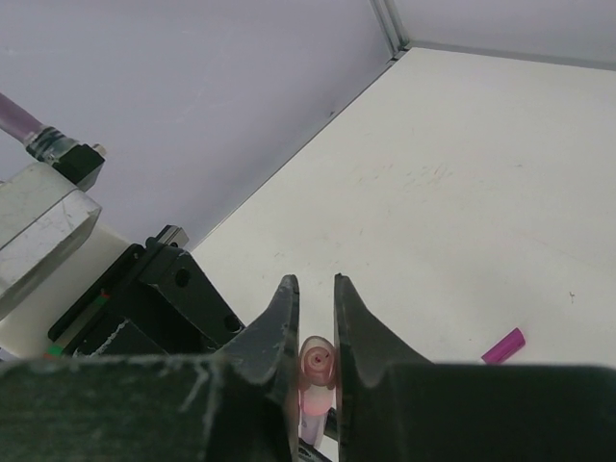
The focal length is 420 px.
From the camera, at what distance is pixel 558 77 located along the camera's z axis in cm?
52.7

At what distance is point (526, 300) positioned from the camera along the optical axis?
37.5cm

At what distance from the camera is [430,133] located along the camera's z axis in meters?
0.585

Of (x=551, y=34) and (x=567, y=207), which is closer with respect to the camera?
(x=567, y=207)

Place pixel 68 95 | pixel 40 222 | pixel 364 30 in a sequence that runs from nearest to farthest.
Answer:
pixel 40 222 → pixel 68 95 → pixel 364 30

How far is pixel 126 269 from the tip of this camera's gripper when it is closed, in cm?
8.6

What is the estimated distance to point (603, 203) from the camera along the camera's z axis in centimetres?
39.4

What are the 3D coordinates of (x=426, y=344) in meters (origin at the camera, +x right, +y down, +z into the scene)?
(0.116, 0.110, 0.398)

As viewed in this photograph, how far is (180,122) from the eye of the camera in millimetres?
692

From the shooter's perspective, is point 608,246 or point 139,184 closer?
point 608,246

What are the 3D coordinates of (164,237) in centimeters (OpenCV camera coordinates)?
(-6.5, 0.3, 19.1)

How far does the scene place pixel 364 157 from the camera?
2.046 ft

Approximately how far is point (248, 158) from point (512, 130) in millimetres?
458

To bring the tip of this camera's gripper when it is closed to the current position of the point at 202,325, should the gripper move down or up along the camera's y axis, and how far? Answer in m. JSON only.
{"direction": "down", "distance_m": 0.022}

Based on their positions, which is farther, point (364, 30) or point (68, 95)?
point (364, 30)

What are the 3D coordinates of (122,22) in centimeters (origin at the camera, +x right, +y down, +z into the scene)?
(-26.0, -29.3, 59.3)

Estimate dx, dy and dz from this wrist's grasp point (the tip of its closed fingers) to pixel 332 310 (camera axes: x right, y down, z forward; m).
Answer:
(0.024, 0.072, 0.329)

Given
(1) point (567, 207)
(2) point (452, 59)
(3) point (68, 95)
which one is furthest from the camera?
(2) point (452, 59)

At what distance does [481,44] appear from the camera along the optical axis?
0.660m

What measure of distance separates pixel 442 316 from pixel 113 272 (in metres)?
0.324

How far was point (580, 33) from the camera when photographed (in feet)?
1.704

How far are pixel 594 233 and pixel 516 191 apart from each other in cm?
9.5

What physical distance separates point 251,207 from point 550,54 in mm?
496

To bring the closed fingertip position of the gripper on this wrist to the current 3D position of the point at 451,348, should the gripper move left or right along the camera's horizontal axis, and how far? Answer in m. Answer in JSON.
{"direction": "right", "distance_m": 0.130}

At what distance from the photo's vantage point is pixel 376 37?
31.79 inches

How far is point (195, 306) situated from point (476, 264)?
1.083 ft

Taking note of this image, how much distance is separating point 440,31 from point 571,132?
347 millimetres
